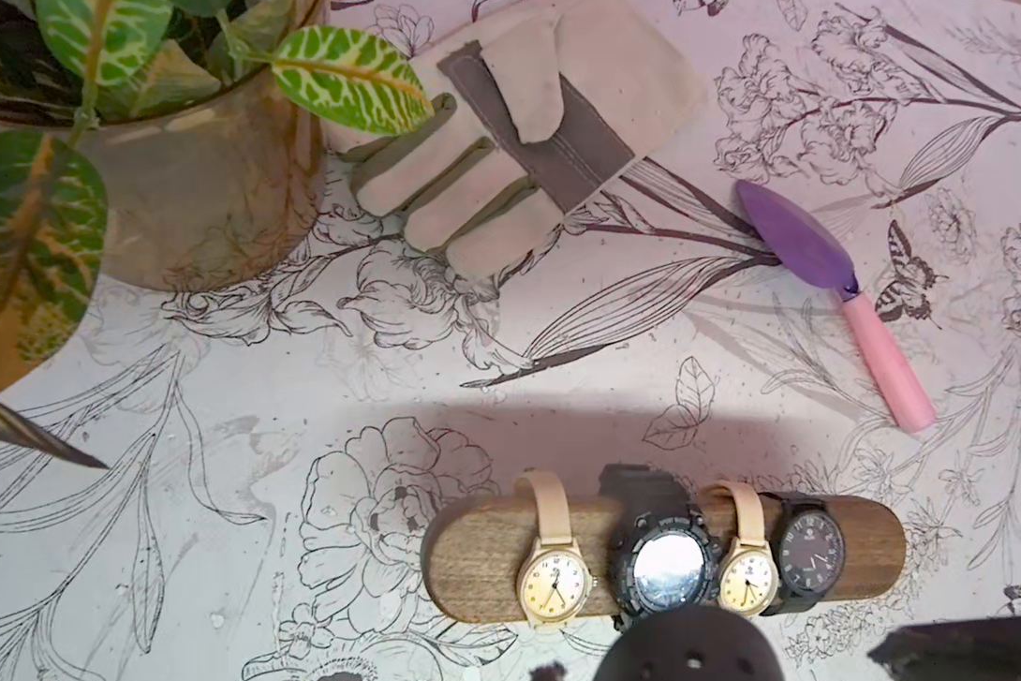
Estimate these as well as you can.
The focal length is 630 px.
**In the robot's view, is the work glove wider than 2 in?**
Yes

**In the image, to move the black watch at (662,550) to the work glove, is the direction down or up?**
Up

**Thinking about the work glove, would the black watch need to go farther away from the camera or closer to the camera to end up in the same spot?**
Farther

